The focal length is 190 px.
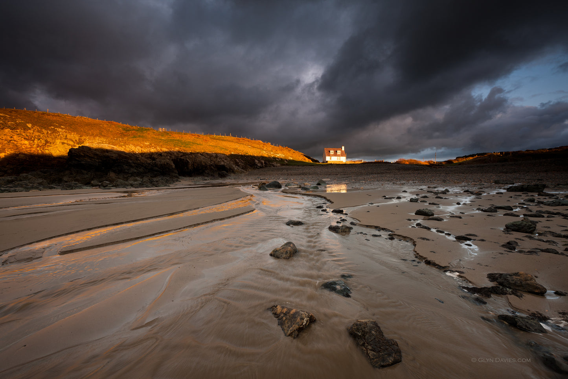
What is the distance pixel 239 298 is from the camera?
281 centimetres

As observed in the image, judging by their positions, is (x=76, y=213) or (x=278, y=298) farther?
(x=76, y=213)

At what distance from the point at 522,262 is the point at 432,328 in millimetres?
2710

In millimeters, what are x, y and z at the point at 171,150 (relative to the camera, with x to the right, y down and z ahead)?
(-19158, -6609, 32406)

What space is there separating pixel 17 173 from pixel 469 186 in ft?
148

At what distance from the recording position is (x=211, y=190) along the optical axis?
16.6 meters

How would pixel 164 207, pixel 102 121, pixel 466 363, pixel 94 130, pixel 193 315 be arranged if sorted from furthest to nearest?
pixel 102 121 → pixel 94 130 → pixel 164 207 → pixel 193 315 → pixel 466 363

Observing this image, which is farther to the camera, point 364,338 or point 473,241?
point 473,241

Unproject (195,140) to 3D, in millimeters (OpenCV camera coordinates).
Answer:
(-21614, -11965, 46844)

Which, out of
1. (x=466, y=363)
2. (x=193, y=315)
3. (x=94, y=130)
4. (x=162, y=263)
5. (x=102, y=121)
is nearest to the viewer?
(x=466, y=363)

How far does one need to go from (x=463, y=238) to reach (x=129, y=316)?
257 inches

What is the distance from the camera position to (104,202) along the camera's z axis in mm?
10562

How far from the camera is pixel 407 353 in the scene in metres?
1.87

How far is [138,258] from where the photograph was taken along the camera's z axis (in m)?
4.03

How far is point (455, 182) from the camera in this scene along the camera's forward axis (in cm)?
1662

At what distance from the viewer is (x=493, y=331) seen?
208 centimetres

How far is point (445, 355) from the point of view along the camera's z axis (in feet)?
6.10

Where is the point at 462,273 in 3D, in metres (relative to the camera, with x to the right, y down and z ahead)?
(2.99, 1.41, 3.21)

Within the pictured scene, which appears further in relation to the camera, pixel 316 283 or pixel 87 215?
pixel 87 215

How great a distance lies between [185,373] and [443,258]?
4463 millimetres

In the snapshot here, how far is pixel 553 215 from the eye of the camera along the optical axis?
5.61 metres

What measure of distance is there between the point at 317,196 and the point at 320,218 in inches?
213

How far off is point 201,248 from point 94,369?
2801 mm
